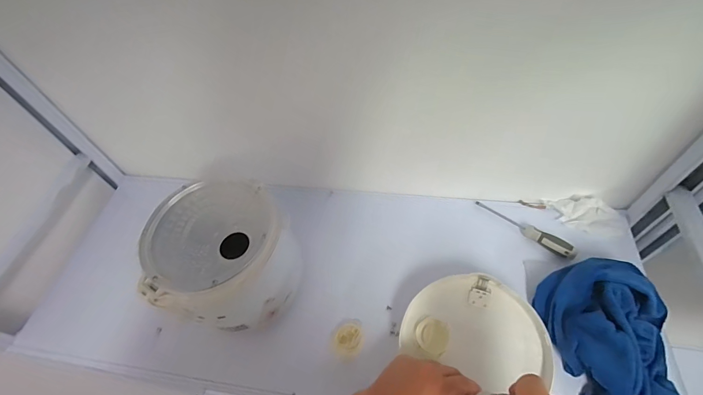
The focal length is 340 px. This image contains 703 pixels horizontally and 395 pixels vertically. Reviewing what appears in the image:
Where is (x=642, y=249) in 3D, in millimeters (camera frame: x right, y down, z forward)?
(582, 104, 684)

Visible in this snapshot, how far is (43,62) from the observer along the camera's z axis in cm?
56.7

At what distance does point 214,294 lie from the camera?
449 mm

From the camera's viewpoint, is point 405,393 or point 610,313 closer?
point 405,393

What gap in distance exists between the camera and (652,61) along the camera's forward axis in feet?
1.67

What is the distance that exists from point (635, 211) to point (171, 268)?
31.56 inches

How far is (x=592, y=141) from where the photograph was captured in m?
0.60

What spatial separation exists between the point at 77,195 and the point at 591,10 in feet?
3.47

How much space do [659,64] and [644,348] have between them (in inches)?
16.11

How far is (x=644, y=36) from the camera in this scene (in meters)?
0.51

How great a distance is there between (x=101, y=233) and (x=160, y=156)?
0.777 ft

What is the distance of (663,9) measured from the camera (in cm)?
47.9

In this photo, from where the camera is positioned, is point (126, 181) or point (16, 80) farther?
point (126, 181)

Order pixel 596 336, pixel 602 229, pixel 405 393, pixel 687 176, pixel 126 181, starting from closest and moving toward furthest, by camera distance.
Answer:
pixel 405 393 → pixel 596 336 → pixel 687 176 → pixel 602 229 → pixel 126 181

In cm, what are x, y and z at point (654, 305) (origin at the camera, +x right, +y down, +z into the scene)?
(44.6, 15.9, 50.4)

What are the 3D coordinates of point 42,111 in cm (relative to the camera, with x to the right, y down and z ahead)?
(-54.4, -15.1, 60.2)

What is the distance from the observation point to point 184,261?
470 millimetres

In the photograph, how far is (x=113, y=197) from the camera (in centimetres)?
82.0

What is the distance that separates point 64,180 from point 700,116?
3.676 feet

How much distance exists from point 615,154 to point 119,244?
1.06 m

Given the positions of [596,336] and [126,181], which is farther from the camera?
[126,181]

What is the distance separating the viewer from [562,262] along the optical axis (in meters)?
0.60

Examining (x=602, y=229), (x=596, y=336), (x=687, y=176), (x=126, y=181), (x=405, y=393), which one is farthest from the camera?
(x=126, y=181)
